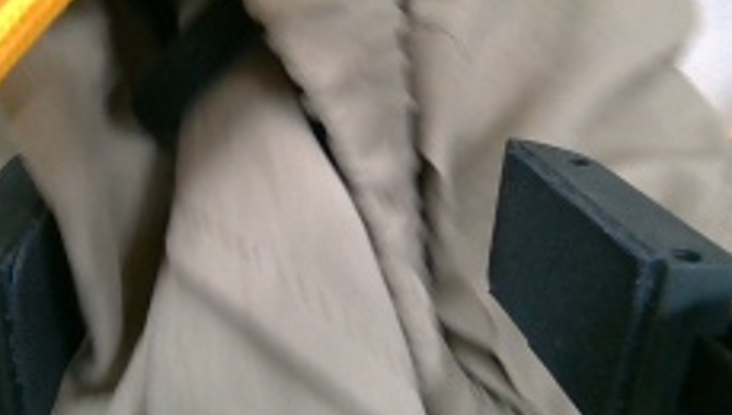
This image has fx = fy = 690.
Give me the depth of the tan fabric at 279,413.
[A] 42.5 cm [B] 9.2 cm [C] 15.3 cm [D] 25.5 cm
B
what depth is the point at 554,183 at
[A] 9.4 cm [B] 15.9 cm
A
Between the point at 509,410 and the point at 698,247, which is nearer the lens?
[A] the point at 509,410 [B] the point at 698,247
B
